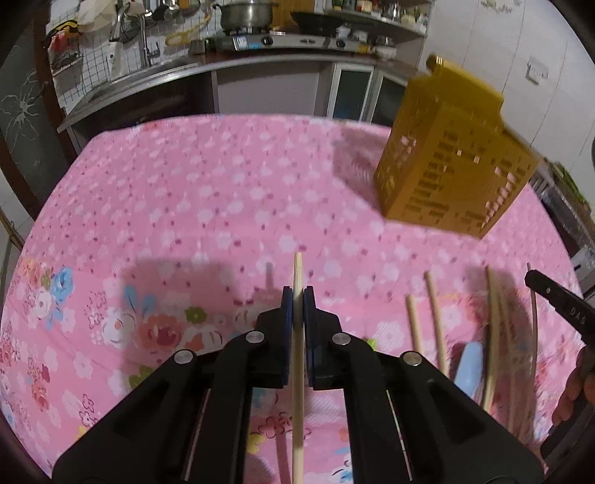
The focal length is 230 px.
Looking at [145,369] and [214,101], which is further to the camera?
[214,101]

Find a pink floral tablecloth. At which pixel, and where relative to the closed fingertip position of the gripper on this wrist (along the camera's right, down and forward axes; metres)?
[186,193], offset (-0.112, -0.079, 0.080)

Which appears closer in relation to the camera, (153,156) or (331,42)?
(153,156)

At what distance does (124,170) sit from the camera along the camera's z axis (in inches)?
9.03

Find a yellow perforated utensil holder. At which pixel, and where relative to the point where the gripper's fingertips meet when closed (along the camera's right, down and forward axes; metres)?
(453,164), offset (0.134, -0.097, 0.025)

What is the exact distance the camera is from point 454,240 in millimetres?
213

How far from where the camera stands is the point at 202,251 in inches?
6.90

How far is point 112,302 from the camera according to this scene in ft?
0.45

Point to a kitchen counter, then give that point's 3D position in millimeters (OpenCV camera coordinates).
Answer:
(223, 63), at (-269, -630, 626)

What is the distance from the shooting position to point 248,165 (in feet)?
0.81

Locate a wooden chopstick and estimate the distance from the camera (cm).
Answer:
(297, 271), 13.3 cm

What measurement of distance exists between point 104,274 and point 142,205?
0.08 m

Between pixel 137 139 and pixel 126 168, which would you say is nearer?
pixel 126 168

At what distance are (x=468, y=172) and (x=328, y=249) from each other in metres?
0.15

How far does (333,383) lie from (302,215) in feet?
0.52

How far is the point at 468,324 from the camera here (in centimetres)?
15.6

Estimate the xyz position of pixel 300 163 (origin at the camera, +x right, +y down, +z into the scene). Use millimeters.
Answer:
(3, -84, 255)

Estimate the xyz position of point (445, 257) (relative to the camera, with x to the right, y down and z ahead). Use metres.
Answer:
(0.151, 0.020, 0.199)

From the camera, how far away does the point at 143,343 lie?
0.409 ft

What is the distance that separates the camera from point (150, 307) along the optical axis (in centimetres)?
14.1

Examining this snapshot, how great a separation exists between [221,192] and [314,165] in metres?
0.11
